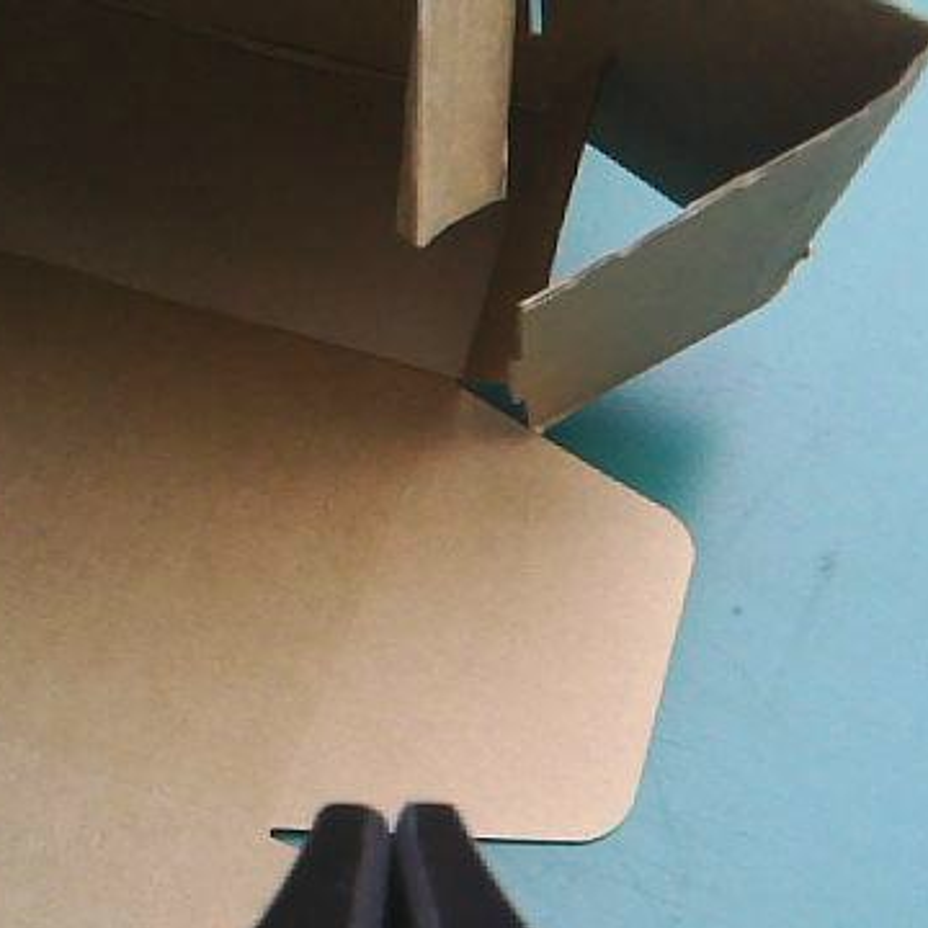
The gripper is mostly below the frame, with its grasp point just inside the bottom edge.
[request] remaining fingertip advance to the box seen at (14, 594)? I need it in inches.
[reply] About 10.9 in.
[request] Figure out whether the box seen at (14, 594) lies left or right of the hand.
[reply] Left.
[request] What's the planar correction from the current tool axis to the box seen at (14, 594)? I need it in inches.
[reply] 4.6 in left, 3.3 in down.
